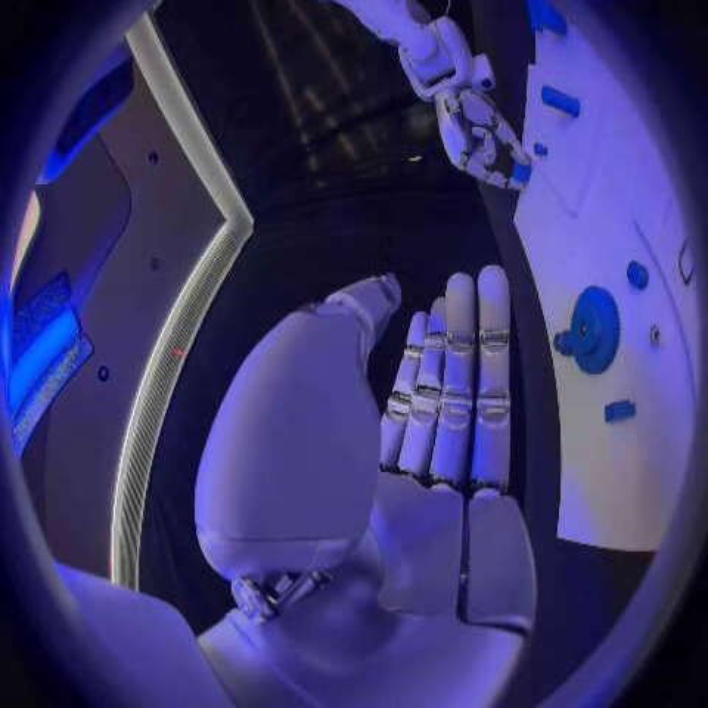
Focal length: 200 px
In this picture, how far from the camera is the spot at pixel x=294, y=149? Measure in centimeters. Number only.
110.4
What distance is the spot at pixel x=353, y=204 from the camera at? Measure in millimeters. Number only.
1053
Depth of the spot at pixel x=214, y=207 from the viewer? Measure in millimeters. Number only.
1059
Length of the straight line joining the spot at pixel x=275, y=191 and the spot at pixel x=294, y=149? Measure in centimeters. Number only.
30.8
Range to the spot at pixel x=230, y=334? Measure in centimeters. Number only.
90.6
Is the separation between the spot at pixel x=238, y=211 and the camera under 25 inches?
No
